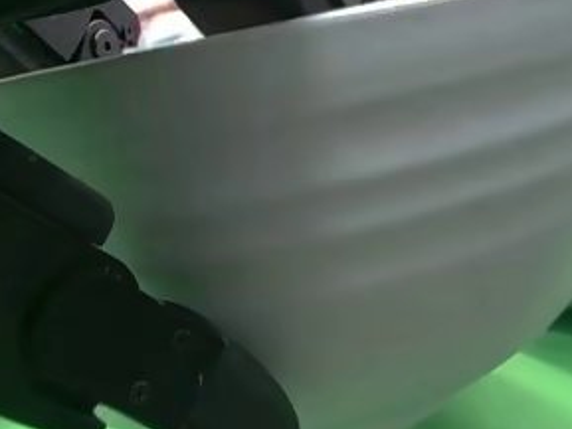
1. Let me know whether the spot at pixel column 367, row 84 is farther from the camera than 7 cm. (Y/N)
Y
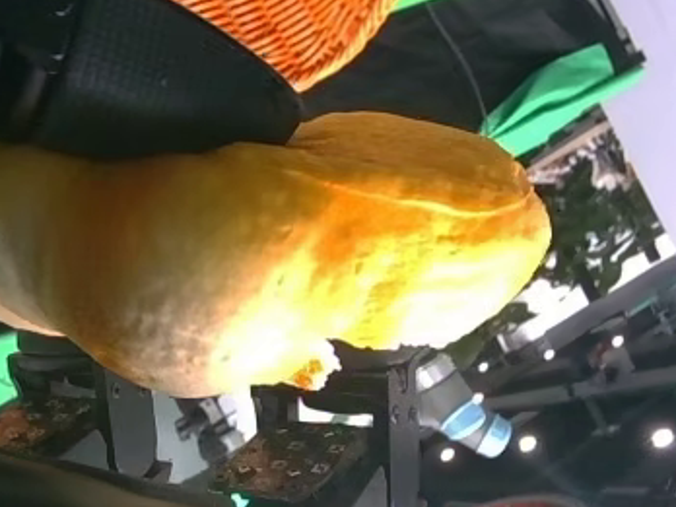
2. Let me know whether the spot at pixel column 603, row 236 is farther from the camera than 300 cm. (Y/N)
Y
